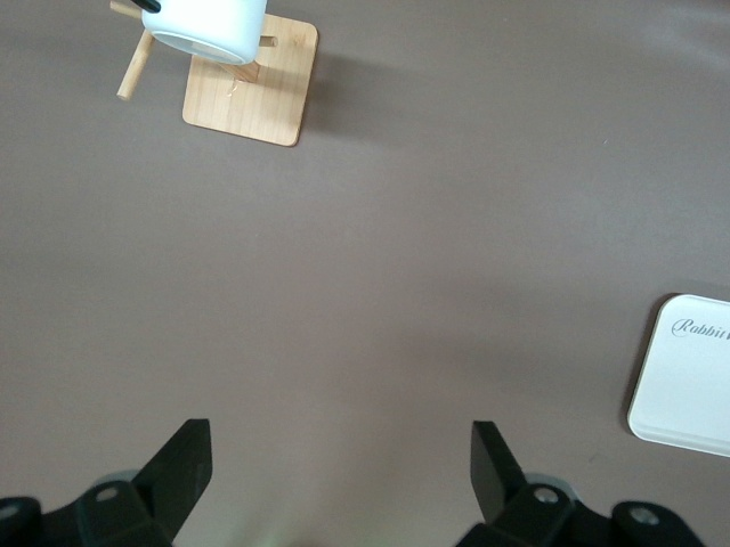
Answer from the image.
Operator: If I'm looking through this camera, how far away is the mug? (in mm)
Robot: 325 millimeters.
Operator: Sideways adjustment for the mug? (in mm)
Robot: Left 101 millimeters.
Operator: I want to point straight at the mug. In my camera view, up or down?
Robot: Up.
